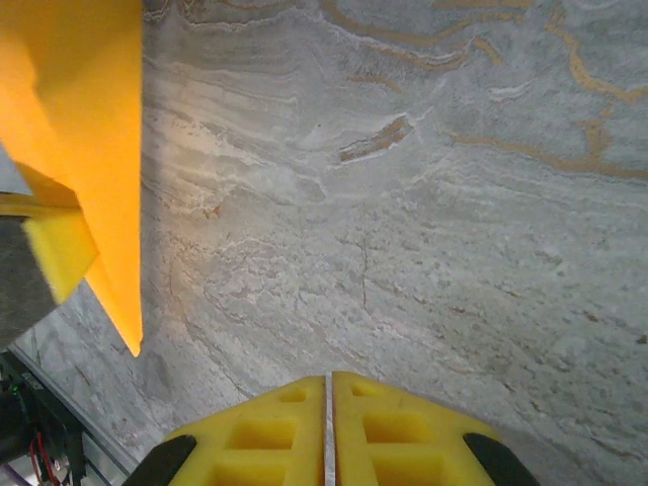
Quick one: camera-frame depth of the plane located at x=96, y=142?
About 16.4 centimeters
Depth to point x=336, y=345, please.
About 13.2 centimeters
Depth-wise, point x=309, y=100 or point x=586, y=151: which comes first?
Point x=586, y=151
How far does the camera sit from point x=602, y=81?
About 7.8 centimeters
